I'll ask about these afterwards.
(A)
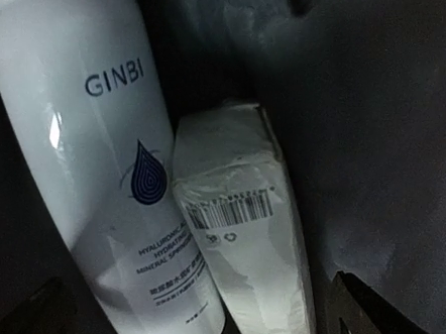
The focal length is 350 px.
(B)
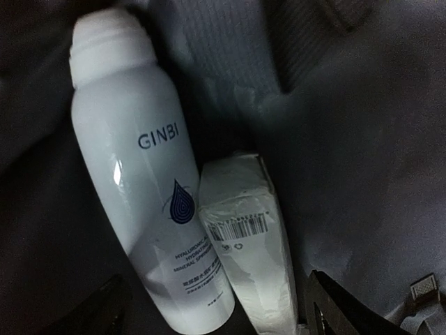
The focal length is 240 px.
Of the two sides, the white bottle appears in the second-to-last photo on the left.
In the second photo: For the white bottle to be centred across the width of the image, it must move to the right.
